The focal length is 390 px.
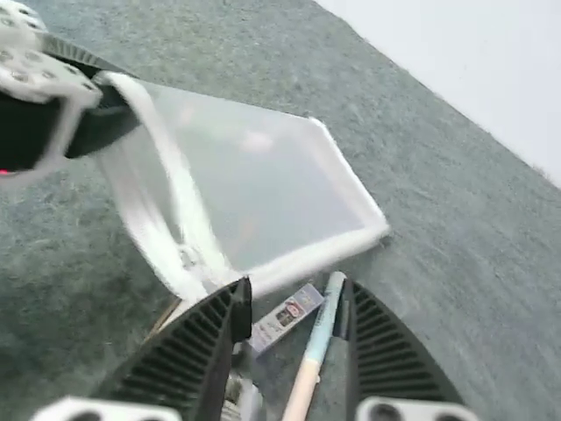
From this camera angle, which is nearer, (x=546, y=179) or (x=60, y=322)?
(x=60, y=322)

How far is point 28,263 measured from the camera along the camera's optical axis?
26.2 cm

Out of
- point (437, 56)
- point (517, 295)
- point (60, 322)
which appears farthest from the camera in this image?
point (437, 56)

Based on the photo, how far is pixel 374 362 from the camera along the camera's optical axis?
0.09m

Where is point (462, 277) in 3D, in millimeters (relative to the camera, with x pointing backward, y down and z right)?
(-367, 62, 161)

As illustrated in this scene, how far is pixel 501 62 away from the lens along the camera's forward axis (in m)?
0.47

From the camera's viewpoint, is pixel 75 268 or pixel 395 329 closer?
pixel 395 329

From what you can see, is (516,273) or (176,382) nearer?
(176,382)

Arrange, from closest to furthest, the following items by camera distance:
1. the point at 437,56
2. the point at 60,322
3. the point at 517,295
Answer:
the point at 60,322 → the point at 517,295 → the point at 437,56

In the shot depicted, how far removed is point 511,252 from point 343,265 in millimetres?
188

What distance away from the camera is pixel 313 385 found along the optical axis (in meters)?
0.25

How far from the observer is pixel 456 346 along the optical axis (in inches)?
12.57

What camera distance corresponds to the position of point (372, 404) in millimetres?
76

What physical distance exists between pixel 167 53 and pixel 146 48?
0.070 feet

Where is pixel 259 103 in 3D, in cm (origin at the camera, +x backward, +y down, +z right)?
(-42.1, -11.4, -3.2)

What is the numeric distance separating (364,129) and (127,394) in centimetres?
41.1

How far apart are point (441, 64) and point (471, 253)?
0.26m

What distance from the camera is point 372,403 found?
7.6 centimetres

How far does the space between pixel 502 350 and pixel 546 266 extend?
125 millimetres

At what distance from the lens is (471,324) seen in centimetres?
33.6

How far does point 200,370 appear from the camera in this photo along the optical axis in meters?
0.09

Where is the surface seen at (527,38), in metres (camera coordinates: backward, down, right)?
(-0.443, -0.194, 0.267)

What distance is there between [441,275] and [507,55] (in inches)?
11.22
